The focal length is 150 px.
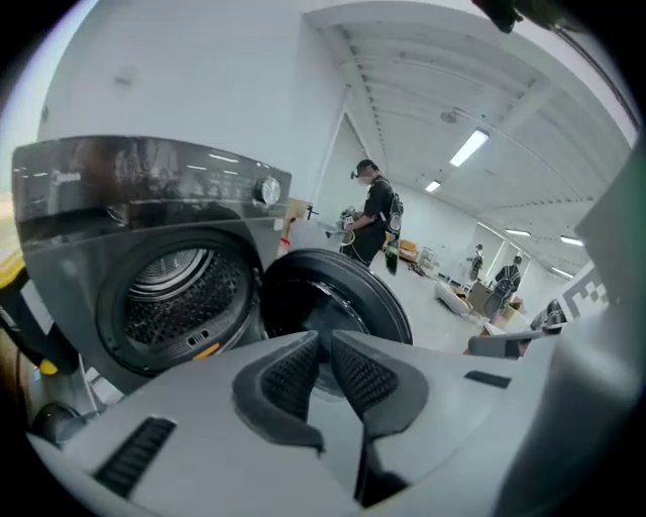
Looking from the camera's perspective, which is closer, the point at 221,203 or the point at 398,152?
the point at 221,203

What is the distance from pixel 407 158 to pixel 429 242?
307.7cm

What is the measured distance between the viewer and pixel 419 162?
3.053 meters

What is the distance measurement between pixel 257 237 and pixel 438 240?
6066 mm

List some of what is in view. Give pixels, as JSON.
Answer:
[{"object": "drum", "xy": [171, 287]}, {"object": "door", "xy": [338, 302]}]

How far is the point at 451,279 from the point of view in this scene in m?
4.598

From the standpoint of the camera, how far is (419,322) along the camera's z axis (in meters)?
1.926

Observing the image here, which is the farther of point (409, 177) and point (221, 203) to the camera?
point (409, 177)

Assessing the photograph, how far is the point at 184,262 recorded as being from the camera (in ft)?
0.735

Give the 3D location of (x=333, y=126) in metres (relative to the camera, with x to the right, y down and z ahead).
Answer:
(0.135, -1.653, 1.551)

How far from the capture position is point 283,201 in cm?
41.7

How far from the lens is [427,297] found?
285.1 cm

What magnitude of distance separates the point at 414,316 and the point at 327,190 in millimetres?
2409

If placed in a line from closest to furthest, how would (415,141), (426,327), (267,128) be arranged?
1. (267,128)
2. (426,327)
3. (415,141)

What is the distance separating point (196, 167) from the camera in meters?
0.178

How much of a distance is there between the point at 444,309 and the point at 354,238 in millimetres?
2762

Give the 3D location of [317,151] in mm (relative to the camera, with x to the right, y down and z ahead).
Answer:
(-63, -1240, 1557)

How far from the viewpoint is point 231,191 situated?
0.843 ft
